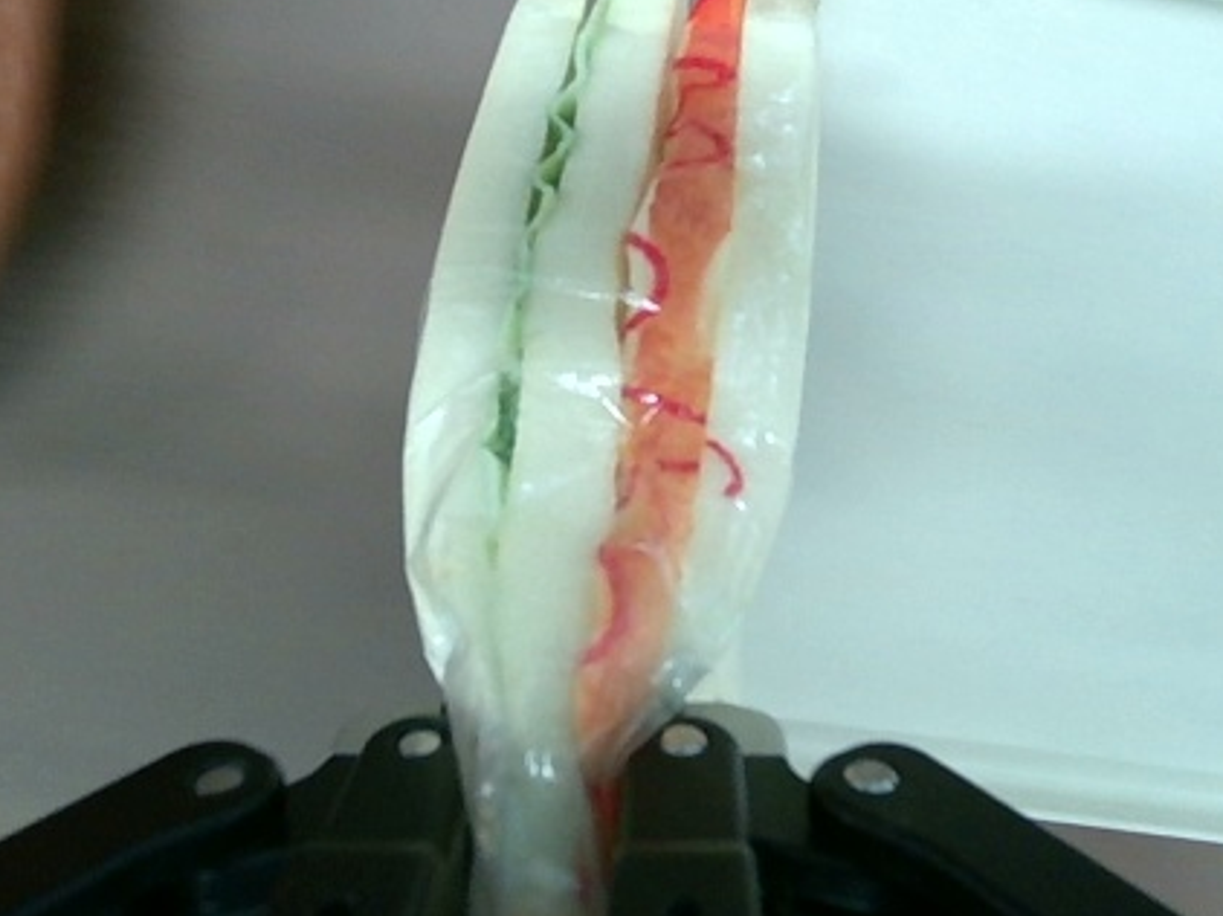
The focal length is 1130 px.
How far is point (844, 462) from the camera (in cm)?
33.9
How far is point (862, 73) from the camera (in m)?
0.302
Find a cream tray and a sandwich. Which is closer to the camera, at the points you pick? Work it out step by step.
Cream tray: pixel (1183, 395), depth ≈ 33.2 cm
Sandwich: pixel (604, 395), depth ≈ 13.3 cm
Comparison: 13.3 < 33.2
Answer: sandwich
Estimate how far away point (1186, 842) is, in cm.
38.6
